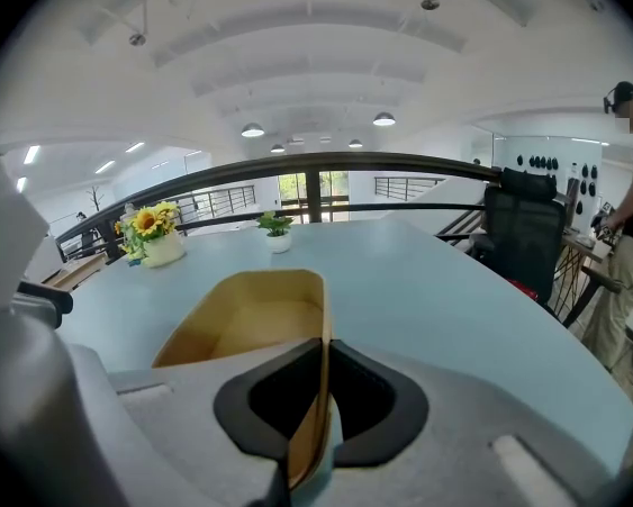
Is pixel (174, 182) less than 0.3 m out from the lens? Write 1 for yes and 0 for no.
0
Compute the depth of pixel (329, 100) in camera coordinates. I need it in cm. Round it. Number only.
375
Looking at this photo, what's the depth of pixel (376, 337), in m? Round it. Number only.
0.16
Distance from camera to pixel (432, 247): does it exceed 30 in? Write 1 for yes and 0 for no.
0
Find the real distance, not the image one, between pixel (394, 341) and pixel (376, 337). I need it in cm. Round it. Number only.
2
